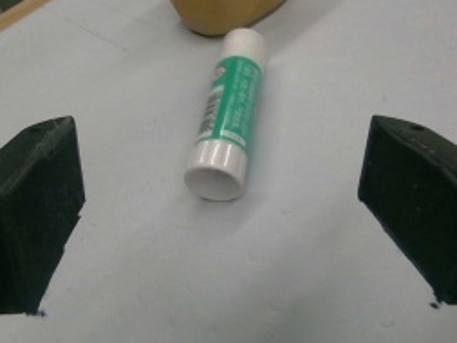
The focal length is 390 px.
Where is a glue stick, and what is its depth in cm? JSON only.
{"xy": [217, 168], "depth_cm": 15.7}
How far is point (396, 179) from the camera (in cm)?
9.1
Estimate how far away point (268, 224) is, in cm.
16.1
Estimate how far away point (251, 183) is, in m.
0.177
